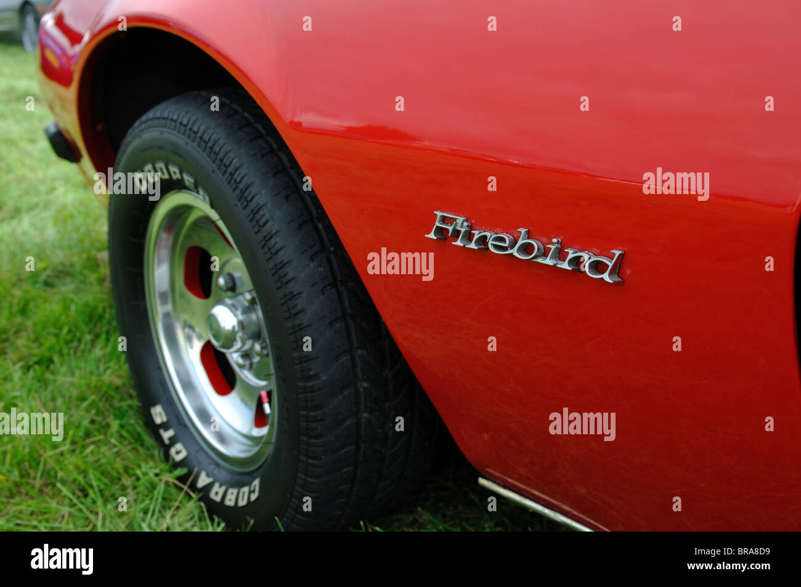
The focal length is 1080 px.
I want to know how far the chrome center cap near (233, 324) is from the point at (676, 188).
65 centimeters
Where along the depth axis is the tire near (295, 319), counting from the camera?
128 centimeters
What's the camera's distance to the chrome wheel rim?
147 centimeters
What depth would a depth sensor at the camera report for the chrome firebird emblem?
108 centimeters
